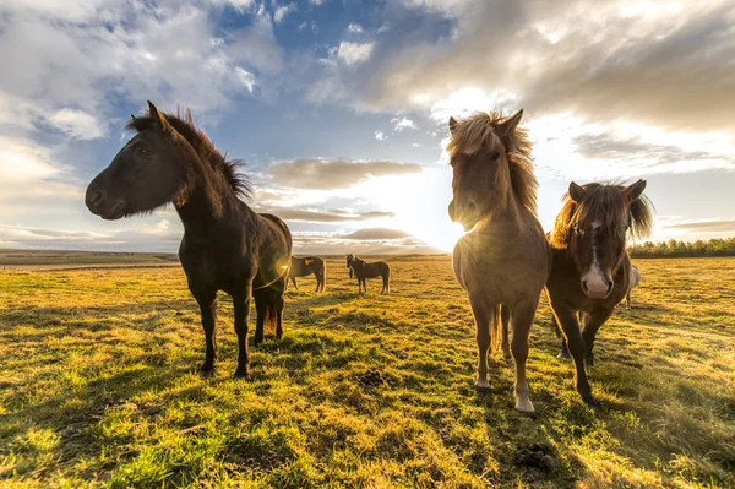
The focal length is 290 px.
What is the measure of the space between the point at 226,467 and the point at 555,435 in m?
3.29

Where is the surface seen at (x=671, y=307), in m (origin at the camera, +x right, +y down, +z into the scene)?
(13.44, 2.76, 12.72)

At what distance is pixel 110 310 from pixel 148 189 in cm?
896

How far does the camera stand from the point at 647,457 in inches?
107

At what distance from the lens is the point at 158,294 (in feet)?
48.9

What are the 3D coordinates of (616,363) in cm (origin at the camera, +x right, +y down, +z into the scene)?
(484, 231, 559)

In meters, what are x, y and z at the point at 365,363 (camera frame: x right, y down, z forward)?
(-0.03, 2.12, 5.14)

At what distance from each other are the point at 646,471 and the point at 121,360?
675 cm

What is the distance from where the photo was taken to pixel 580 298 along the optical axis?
4035mm

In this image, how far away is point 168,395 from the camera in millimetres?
3549

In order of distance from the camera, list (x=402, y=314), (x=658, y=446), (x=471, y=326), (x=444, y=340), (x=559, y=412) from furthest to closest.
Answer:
(x=402, y=314)
(x=471, y=326)
(x=444, y=340)
(x=559, y=412)
(x=658, y=446)

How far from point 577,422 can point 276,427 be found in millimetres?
3422

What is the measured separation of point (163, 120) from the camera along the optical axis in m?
3.58

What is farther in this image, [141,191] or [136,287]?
[136,287]

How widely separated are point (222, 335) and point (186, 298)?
336 inches

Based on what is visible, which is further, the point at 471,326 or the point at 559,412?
the point at 471,326

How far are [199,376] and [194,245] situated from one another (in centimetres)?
188

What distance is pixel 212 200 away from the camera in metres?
4.02

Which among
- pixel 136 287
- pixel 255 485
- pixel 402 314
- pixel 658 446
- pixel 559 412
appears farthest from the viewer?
pixel 136 287

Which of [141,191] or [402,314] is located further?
[402,314]

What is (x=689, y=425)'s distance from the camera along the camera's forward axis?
305 cm

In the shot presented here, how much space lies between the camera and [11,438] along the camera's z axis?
2617 mm

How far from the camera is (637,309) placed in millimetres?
12430
